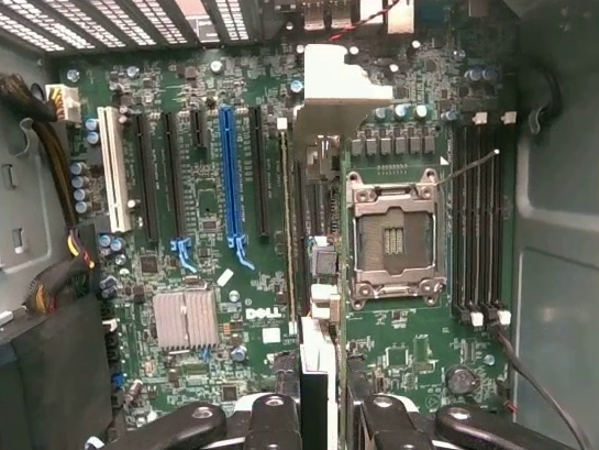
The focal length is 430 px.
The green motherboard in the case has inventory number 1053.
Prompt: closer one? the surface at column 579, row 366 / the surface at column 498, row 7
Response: The surface at column 579, row 366

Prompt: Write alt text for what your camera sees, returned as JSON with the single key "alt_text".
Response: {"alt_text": "View into an open computer case with a green circuit board, seen past the black fingers of a gripper."}

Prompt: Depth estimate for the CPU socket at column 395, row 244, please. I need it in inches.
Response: About 12.6 inches

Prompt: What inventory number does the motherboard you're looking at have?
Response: Inventory number 1053

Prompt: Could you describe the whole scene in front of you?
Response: I'm looking into an open computer case with a green motherboard full of slots, chips and connectors. A metal-framed processor socket sits beside a bank of dark memory slots, and there are long expansion slots on the left, including a white one and a blue one. My black gripper fingers are at the bottom of the view, near the middle of the board.

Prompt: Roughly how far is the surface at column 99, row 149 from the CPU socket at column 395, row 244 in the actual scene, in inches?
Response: About 8.8 inches

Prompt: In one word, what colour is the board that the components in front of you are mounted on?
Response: Green

